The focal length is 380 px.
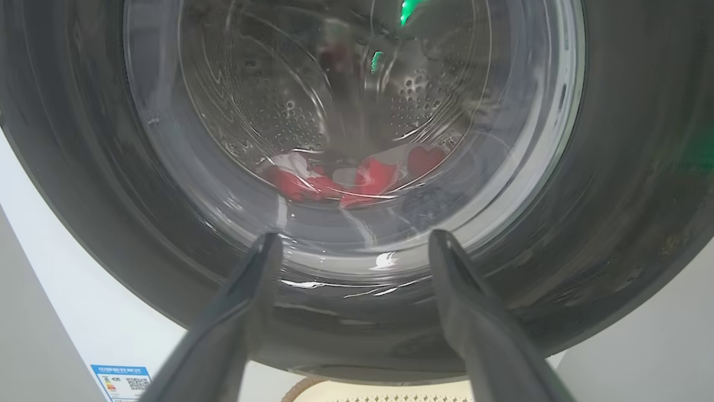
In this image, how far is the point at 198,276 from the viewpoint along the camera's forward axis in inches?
12.47

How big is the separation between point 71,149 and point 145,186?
0.058 metres

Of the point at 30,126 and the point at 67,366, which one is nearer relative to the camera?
the point at 30,126

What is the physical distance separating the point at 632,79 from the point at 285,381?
45.3cm

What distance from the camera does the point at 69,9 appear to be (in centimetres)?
22.1

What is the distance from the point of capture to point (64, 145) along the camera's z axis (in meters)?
0.255

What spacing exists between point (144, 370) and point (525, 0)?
1.755 ft

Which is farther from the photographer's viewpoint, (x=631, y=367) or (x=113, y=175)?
(x=631, y=367)

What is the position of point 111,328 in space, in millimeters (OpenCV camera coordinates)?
(-262, 137, 398)

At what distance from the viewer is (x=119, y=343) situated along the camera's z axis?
411mm

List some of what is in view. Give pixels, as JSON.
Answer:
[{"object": "red clothes", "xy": [362, 178]}]

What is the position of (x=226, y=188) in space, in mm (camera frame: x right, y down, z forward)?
(-116, -10, 334)

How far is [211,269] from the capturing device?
0.318 meters

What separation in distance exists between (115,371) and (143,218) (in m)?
0.260

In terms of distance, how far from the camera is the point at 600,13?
0.226 m

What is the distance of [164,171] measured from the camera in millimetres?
309

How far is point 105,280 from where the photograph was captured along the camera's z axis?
1.177ft

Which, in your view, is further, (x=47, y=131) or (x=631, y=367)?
(x=631, y=367)
